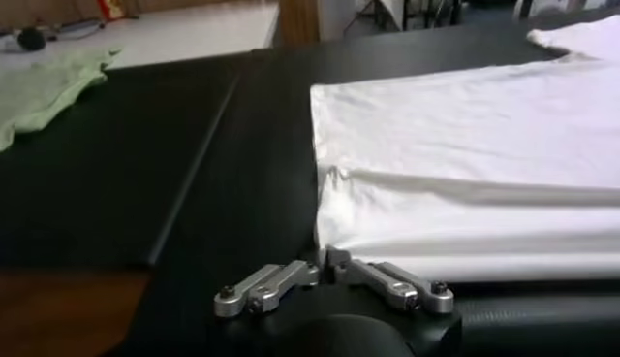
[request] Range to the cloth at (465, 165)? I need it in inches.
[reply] approx. 11.9 in
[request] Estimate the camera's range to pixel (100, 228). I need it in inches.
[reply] approx. 12.5 in
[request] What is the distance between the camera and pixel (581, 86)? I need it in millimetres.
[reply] approx. 388 mm
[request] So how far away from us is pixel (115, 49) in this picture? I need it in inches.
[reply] approx. 31.6 in
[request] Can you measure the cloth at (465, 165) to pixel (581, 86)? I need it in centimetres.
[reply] approx. 22.7 cm
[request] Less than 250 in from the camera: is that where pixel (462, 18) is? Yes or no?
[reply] yes
